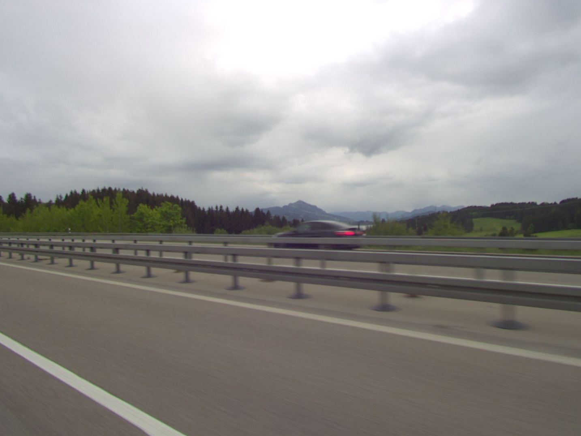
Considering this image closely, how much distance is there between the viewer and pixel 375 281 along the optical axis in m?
7.13

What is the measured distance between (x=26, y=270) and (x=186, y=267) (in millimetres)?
8505

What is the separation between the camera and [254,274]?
29.2 ft

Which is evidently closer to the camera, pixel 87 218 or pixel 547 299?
pixel 547 299

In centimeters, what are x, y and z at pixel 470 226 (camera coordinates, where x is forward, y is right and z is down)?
(2900, 1270, 60)

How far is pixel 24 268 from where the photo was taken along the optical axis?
15573 millimetres

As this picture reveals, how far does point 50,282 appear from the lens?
11130 mm

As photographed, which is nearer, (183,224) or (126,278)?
(126,278)

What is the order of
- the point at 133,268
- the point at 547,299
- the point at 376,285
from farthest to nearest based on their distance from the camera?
the point at 133,268 > the point at 376,285 > the point at 547,299

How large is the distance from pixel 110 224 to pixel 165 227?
14.7 meters

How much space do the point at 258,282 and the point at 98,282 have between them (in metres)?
4.62

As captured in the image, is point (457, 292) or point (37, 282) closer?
point (457, 292)

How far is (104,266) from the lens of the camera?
15588mm

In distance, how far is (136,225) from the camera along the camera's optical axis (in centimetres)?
6011

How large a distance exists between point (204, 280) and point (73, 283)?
3649mm

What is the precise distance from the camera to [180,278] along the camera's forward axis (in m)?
11.5

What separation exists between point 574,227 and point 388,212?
10407 mm

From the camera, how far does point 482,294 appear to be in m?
5.91

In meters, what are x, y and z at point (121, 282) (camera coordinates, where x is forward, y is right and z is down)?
(11.21, -4.74, 1.75)

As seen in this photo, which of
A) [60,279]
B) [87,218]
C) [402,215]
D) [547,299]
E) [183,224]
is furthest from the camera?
[87,218]

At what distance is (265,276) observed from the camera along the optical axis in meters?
8.78

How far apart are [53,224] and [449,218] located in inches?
2531

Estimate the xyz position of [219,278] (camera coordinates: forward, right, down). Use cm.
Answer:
(1129, -199, 164)
